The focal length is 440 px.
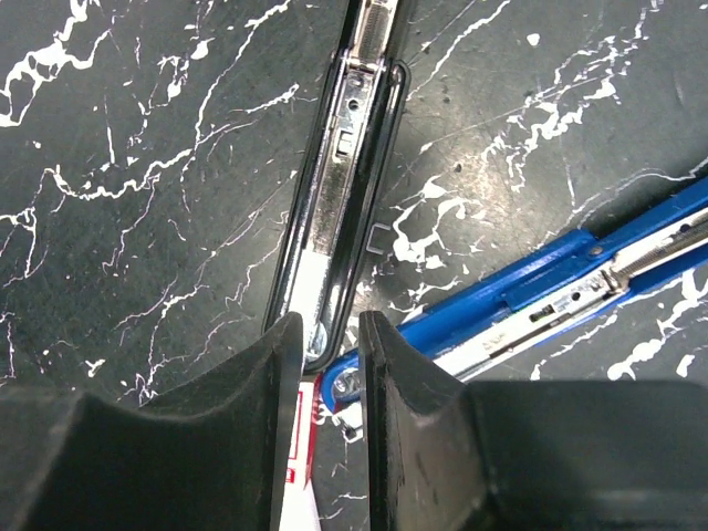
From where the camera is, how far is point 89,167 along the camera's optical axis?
0.726 ft

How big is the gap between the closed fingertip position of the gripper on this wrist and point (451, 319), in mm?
79

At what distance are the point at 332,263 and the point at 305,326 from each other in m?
0.031

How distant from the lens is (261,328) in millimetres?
231

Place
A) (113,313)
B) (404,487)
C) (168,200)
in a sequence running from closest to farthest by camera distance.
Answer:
(404,487)
(168,200)
(113,313)

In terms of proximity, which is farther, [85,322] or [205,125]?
[85,322]

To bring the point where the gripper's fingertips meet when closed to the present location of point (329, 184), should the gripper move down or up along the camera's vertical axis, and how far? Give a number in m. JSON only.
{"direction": "up", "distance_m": 0.052}

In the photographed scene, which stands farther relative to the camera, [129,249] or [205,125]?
[129,249]

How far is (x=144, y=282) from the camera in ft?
0.768

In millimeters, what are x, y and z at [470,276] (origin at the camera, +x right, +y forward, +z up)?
(56, 209, -3)

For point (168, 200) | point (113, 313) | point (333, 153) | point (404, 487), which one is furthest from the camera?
point (113, 313)

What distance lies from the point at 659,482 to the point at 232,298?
217 millimetres

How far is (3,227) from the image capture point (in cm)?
23.7

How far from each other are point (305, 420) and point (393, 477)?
0.166 metres

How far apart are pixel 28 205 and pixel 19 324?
73 mm

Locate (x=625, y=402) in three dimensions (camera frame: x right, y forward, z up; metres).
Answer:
(0.021, 0.033, -0.010)

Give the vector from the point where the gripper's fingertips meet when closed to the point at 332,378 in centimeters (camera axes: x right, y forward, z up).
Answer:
(-0.3, 7.6, -4.0)

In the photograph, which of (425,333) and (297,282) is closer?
(297,282)

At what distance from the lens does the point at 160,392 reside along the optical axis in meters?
0.251

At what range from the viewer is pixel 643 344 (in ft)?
0.676

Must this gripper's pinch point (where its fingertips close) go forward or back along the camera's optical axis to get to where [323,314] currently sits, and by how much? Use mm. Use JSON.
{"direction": "forward", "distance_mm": 57}

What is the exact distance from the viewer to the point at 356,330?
22.5 centimetres

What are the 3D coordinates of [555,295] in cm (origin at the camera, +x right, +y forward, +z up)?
(8.2, 17.6, -1.1)

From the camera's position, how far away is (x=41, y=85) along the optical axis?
21.3 cm

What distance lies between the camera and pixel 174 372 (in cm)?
24.6

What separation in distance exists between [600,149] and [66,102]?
25.3 centimetres

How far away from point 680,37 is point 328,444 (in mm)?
251
